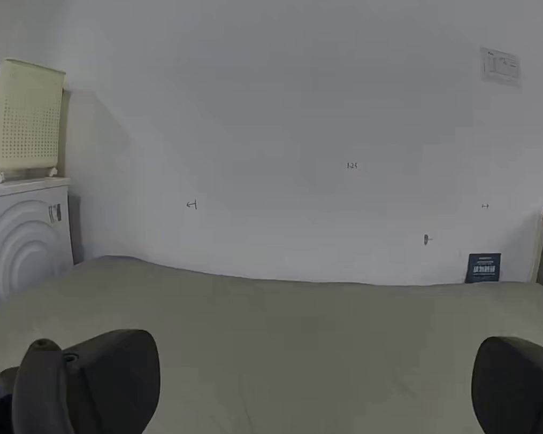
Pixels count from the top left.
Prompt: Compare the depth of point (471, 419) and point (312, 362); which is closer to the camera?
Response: Point (471, 419)

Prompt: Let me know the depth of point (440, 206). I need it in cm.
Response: 112.7 centimetres

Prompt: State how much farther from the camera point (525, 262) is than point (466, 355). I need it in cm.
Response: 48.0 centimetres

